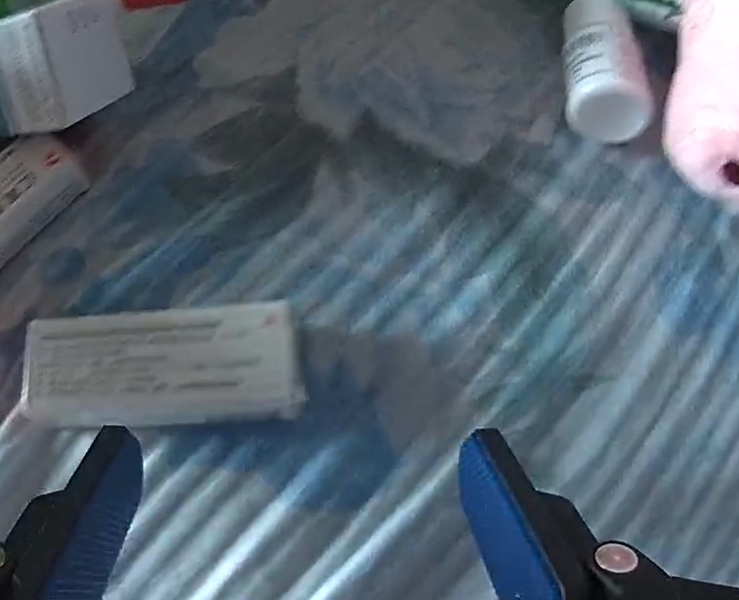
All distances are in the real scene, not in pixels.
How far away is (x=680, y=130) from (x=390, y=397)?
103 mm

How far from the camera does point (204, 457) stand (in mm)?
147

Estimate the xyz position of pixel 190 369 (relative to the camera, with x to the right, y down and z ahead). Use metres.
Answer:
(-0.042, 0.017, 0.139)

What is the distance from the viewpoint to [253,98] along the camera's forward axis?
0.188 metres

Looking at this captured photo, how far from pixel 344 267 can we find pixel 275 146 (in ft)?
0.153

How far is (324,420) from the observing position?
151 millimetres

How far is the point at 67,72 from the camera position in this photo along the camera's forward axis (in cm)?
15.2

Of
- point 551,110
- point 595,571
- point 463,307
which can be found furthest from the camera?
point 551,110

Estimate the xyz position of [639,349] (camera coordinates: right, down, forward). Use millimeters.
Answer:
(77, 14, 159)

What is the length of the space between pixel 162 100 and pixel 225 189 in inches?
1.80

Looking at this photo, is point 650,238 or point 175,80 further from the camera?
point 175,80

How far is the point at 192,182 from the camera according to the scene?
0.176 metres

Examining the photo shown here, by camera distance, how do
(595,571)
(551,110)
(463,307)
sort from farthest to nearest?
(551,110)
(463,307)
(595,571)

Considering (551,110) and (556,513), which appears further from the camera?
(551,110)

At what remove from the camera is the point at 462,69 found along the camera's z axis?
19.3 centimetres

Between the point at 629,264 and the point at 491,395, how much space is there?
2.33 inches

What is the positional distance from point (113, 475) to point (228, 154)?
0.371ft

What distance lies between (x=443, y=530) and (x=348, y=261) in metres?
0.076

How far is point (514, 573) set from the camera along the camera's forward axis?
3.23 inches

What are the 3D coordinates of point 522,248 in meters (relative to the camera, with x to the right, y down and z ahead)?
(0.044, -0.015, 0.169)

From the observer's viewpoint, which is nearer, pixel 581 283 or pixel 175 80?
pixel 581 283

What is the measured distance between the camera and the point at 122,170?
0.583 ft

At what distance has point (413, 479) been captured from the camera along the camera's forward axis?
0.146 metres
